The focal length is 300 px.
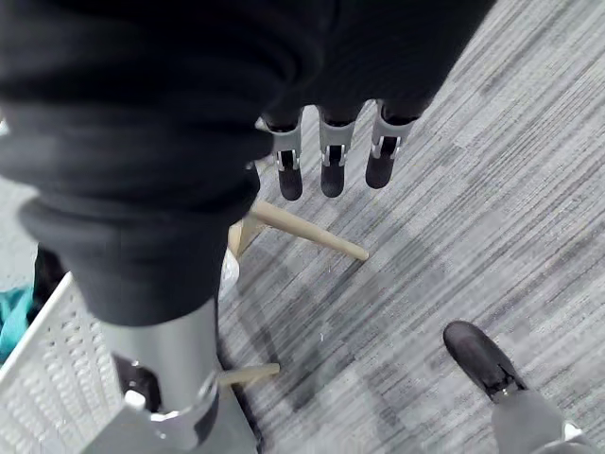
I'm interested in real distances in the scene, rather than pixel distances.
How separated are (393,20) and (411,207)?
607 mm

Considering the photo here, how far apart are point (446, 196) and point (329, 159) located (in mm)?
516

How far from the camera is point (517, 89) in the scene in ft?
1.893

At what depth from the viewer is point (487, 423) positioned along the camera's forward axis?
512 millimetres

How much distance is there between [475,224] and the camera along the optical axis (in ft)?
1.865

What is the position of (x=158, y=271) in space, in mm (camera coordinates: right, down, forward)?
(-26, 6, 60)

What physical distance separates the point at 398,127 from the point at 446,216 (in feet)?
1.725

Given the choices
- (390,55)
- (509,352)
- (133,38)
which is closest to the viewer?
(133,38)

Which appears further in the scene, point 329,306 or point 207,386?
point 329,306

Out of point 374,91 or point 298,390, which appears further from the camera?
point 298,390

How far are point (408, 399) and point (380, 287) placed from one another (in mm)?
215

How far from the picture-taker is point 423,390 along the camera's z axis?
560 millimetres

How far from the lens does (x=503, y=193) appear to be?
557 mm

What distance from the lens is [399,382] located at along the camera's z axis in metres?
0.580

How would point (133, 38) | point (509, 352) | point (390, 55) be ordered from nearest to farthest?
point (133, 38)
point (390, 55)
point (509, 352)

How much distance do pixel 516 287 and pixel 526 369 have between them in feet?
0.454

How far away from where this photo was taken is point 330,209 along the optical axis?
2.306ft

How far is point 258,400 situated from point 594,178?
2.570ft

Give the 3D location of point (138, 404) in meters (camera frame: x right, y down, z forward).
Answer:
(-0.039, 0.043, 0.078)

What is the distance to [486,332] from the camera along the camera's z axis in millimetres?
538

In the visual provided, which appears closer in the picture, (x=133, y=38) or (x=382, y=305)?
(x=133, y=38)

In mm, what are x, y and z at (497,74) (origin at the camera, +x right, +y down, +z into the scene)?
(419, -335, 598)

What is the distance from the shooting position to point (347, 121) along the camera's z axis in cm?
14.2
